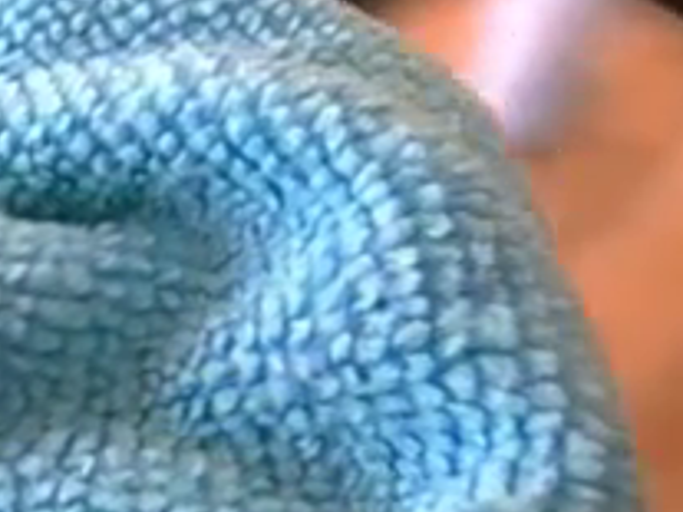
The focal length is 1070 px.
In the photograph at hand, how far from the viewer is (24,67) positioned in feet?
0.32

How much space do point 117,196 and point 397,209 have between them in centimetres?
2.4

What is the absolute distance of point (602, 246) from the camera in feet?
1.76

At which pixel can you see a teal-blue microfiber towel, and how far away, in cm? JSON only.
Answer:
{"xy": [67, 417], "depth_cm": 8.0}

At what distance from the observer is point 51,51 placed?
98mm

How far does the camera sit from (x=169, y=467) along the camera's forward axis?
0.08 meters

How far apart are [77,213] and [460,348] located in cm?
3.4

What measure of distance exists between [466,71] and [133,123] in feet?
1.75

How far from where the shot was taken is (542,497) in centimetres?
7.4

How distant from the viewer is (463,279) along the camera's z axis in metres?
0.08

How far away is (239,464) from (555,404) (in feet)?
0.08

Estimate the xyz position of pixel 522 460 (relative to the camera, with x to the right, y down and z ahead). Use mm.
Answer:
(12, 14, 77)

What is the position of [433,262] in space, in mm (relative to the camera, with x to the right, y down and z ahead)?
(7, 1, 84)

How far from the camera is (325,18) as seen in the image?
0.350 ft

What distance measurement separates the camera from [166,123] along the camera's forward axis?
0.09 metres
